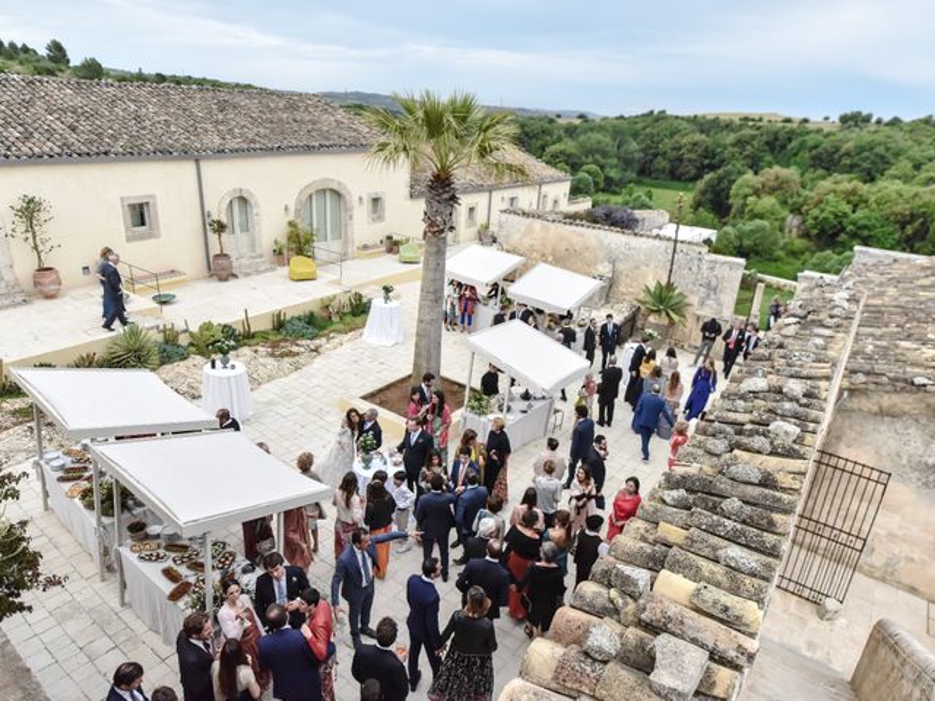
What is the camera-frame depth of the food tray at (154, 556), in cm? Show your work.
Edge pixels: (137, 557), (168, 555)
True size parallel to the image plane ≈ 35.1 cm
Size in the image = √((168 − 137)² + (557 − 555)²) = 31 px
Focal length ≈ 630 px
Distance from the camera = focal length × true size ÷ size in the image = 630 × 35.1 ÷ 31 = 713.3 cm
